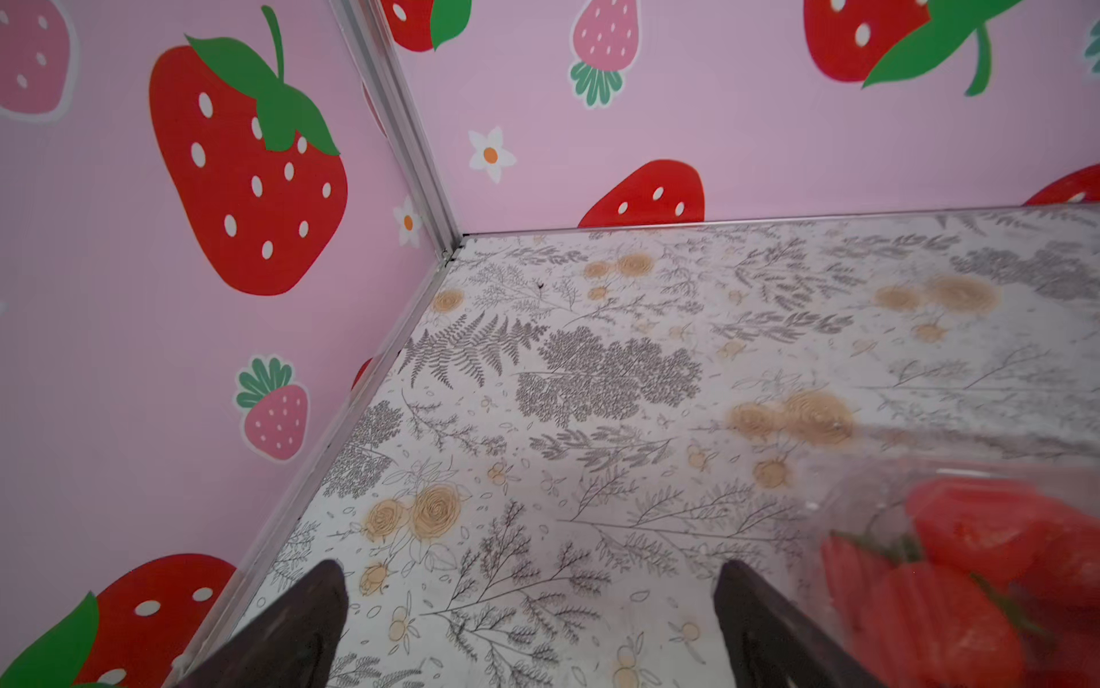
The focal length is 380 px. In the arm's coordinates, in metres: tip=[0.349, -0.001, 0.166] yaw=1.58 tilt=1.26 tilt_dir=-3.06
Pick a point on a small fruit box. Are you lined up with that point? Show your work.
Small fruit box: pixel (953, 557)
Where the gripper would land if it went straight down: (599, 674)
Offset right in the picture ≈ 0.145 m
Offset up in the picture ≈ 0.022 m
Picture right, in the arm's axes = (cos(yaw), sin(yaw)) = (cos(1.58), sin(1.58)) = (-0.009, 1.000)
Picture up, in the arm's axes = (-sin(yaw), cos(yaw)) = (-1.000, -0.009)
Move = offset right × picture right + offset up × picture up = 0.145 × (-0.009, 1.000) + 0.022 × (-1.000, -0.009) = (-0.023, 0.145) m
Goal = tip + move = (0.349, -0.001) + (-0.023, 0.145) = (0.326, 0.144) m
Distance to move = √((-0.023)² + 0.145²) = 0.147 m
Lined up (within 0.02 m)? 0.147 ≥ 0.02, so no
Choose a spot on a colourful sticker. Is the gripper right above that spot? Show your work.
Colourful sticker: pixel (250, 153)
Where the gripper would land if it went straight down: (599, 674)
Offset right in the picture ≈ -0.236 m
Offset up in the picture ≈ 0.307 m
Picture right, in the arm's axes = (cos(yaw), sin(yaw)) = (cos(1.58), sin(1.58)) = (-0.009, 1.000)
Picture up, in the arm's axes = (-sin(yaw), cos(yaw)) = (-1.000, -0.009)
Move = offset right × picture right + offset up × picture up = -0.236 × (-0.009, 1.000) + 0.307 × (-1.000, -0.009) = (-0.305, -0.239) m
Goal = tip + move = (0.349, -0.001) + (-0.305, -0.239) = (0.044, -0.240) m
Distance to move = √((-0.305)² + (-0.239)²) = 0.387 m
Lined up (within 0.02 m)? 0.387 ≥ 0.02, so no
